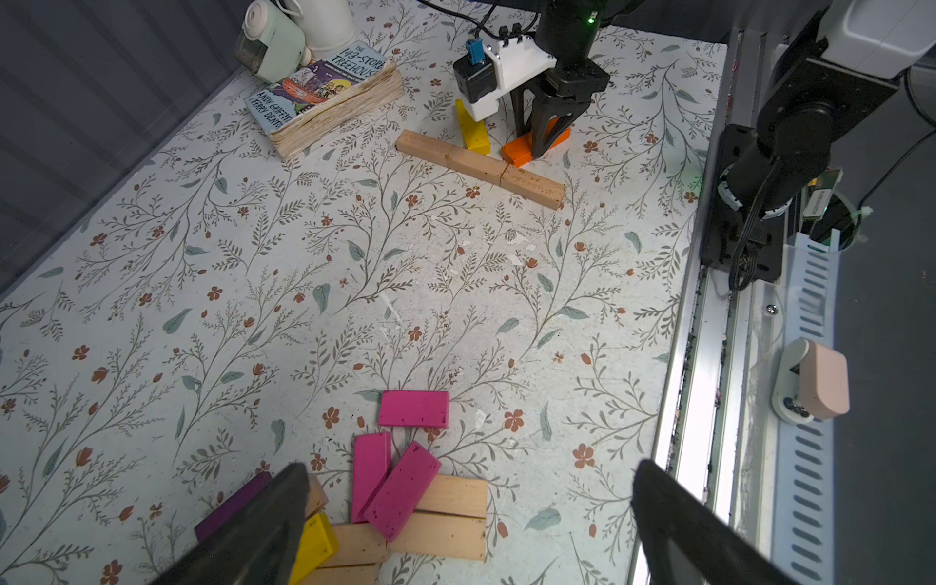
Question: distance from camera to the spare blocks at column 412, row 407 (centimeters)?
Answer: 28.8

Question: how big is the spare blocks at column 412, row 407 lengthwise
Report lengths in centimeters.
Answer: 6.1

